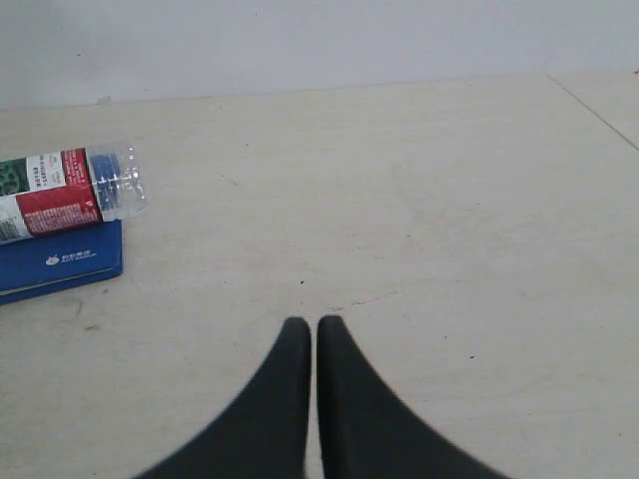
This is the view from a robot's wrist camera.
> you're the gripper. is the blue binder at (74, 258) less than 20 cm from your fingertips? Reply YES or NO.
NO
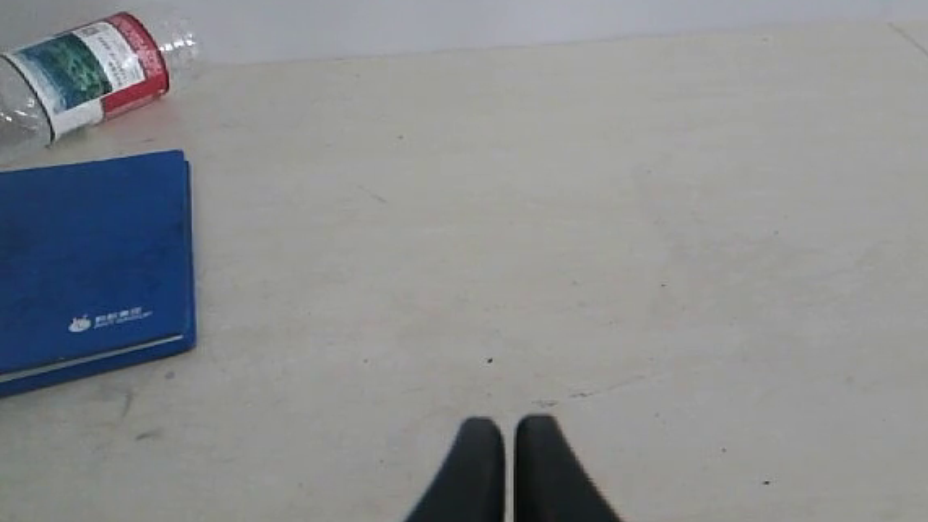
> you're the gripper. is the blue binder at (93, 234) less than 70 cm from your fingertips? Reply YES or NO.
YES
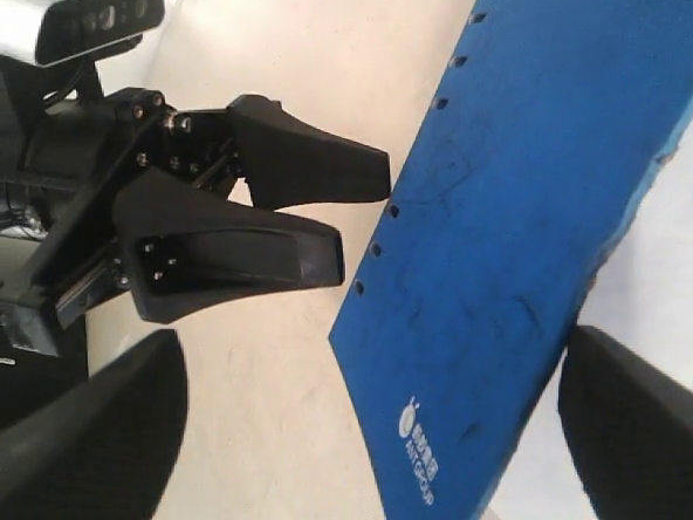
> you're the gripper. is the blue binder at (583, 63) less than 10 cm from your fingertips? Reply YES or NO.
YES
